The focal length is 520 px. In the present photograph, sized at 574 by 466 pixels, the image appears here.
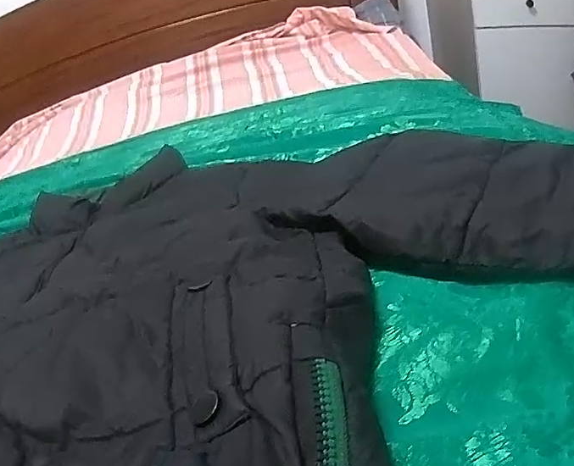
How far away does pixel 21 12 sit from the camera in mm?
1920

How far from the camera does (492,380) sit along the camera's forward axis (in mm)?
266

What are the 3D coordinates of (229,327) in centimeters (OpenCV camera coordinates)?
(-3.0, 4.7, 25.9)

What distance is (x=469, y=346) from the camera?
293 millimetres

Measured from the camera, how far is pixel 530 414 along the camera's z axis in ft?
0.776

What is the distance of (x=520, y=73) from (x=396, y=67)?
57.4 cm

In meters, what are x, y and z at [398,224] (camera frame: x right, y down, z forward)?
(0.085, -0.008, 0.395)

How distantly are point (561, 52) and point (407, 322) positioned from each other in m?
1.846

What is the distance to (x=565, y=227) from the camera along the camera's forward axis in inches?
13.40

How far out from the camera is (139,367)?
0.252m

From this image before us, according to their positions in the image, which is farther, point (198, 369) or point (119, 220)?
point (119, 220)

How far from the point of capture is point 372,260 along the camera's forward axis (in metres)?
0.404

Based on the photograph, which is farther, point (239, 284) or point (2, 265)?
point (2, 265)

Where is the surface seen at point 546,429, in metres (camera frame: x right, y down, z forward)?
(0.131, 0.098, 0.224)

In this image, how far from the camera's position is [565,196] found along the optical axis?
360mm

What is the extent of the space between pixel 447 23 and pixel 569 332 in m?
1.932

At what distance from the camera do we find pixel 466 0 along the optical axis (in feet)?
5.515

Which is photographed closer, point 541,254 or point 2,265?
point 541,254

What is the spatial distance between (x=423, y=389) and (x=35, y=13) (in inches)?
90.66

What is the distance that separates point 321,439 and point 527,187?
291 millimetres

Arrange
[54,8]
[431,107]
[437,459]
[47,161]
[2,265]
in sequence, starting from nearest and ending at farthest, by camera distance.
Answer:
[437,459]
[2,265]
[431,107]
[47,161]
[54,8]

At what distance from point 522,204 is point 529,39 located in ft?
5.421

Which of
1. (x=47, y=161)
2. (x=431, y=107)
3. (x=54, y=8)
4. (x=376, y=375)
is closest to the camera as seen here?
(x=376, y=375)
